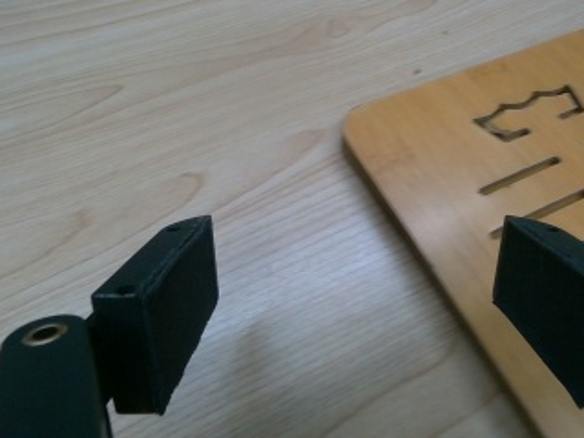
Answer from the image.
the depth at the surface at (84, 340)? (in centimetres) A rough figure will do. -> Approximately 6 cm
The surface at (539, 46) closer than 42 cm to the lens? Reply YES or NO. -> YES
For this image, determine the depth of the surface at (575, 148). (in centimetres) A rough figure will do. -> Approximately 14 cm
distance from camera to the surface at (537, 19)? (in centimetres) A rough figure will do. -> Approximately 19 cm
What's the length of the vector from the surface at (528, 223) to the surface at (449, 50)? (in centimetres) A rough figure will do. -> Approximately 13 cm
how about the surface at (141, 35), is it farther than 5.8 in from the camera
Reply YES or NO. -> YES
